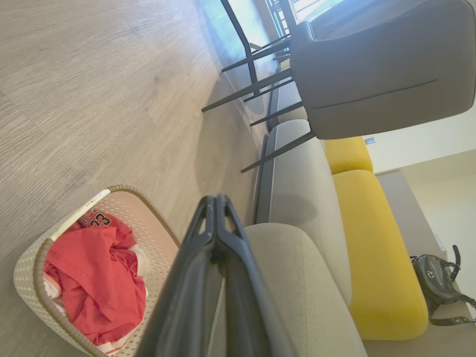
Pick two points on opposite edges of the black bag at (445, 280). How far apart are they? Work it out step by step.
Actual size ~ 41.4 cm
Edges: (438, 257), (458, 324)
Size in pixels = sqrt((458 - 438)**2 + (324 - 257)**2) = 70 px
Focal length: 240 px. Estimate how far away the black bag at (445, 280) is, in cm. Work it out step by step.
Distance from the camera = focal length * actual size / size in pixels = 240 * 41.4 / 70 = 141.9 cm
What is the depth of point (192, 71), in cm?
109.2
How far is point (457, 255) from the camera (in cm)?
170.2
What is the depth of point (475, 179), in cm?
203.0
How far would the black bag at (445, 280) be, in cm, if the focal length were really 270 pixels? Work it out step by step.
Distance from the camera = focal length * actual size / size in pixels = 270 * 41.4 / 70 = 159.7 cm
